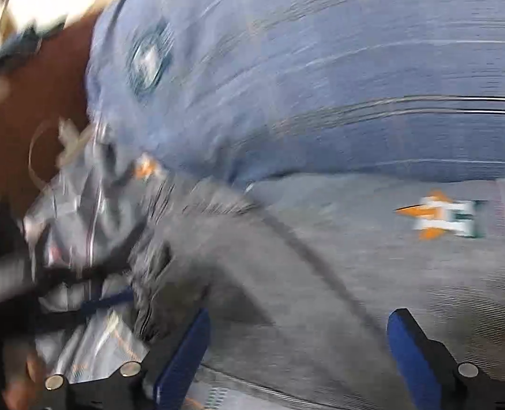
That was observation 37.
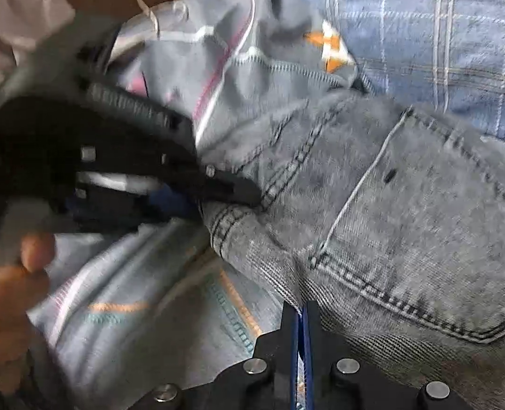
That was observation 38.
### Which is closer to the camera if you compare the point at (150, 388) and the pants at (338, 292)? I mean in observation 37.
the point at (150, 388)

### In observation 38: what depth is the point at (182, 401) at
about 6.4 cm

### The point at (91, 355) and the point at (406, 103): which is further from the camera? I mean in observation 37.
the point at (91, 355)

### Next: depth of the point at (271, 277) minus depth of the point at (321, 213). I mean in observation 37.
about -4.7 cm

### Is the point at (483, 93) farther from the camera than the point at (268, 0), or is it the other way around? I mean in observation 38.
the point at (268, 0)

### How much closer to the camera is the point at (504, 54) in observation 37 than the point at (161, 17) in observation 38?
16.2 cm

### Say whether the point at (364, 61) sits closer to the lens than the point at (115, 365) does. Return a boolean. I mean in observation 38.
false

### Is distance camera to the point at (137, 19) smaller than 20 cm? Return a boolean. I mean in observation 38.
false

